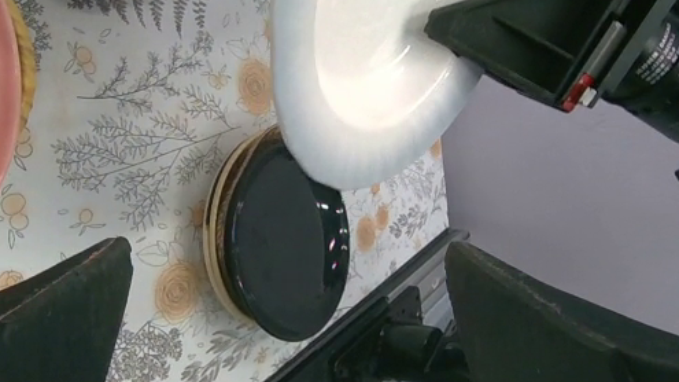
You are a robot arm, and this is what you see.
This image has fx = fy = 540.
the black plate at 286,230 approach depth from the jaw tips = 16.1cm.
